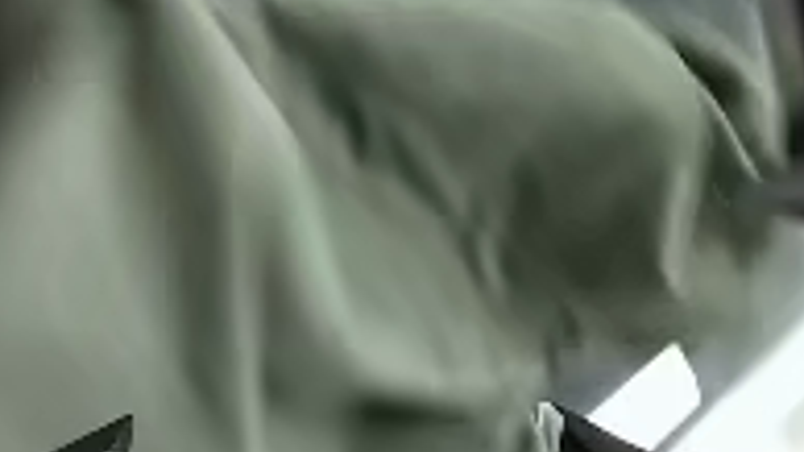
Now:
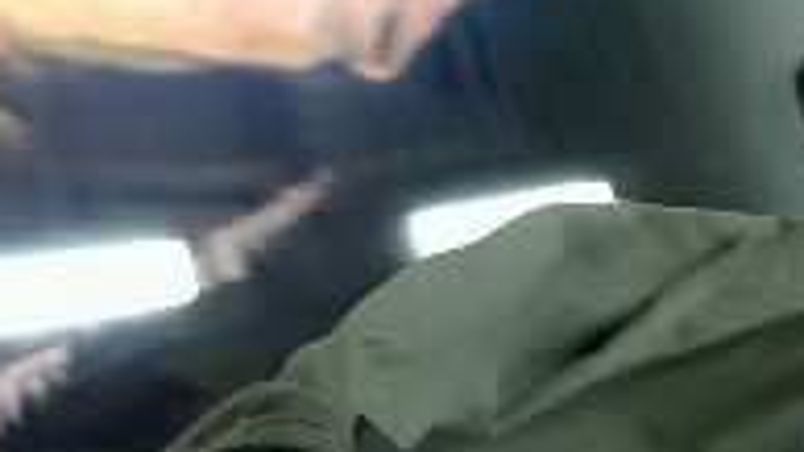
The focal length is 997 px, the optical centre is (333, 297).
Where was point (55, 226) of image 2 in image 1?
out of view
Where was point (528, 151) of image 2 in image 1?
out of view
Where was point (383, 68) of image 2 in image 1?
out of view
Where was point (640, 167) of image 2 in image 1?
out of view
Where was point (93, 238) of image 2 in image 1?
out of view
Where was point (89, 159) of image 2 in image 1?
out of view
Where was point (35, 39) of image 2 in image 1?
out of view
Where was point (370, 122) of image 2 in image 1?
out of view
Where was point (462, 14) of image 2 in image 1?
out of view
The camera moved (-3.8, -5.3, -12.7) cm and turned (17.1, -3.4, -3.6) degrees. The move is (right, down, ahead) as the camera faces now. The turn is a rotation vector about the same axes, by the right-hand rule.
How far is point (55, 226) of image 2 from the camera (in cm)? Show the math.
Same point in image 1: out of view, so can't triangulate
Depth: about 45.4 cm
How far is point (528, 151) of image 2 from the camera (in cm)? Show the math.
Same point in image 1: out of view, so can't triangulate
Depth: about 68.3 cm
